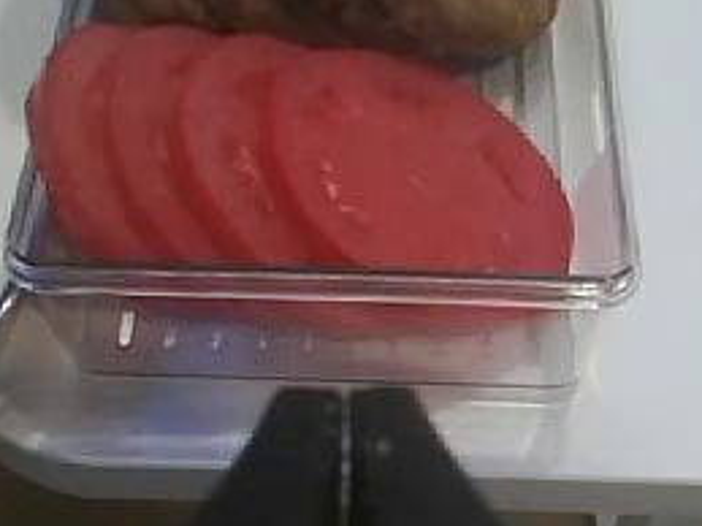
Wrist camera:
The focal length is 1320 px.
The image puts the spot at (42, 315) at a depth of 311 mm.
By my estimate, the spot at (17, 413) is 311 mm from the camera.
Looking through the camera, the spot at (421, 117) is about 329 mm away.
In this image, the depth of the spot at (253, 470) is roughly 100 mm.
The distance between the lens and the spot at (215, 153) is 291 mm.
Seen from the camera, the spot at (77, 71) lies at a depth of 297 mm.
